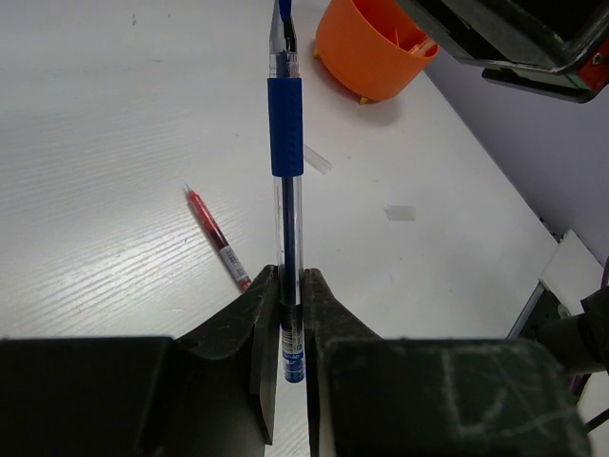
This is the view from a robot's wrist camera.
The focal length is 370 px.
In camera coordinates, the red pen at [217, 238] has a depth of 31 cm.
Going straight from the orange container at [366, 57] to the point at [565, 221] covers 47 cm.
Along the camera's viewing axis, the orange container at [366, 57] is 43 cm out.
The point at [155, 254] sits 28 cm from the camera.
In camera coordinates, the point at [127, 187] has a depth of 29 cm.
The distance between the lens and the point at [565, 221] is 64 cm.
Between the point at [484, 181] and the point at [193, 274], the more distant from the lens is the point at [484, 181].
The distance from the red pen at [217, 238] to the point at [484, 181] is 45 cm.
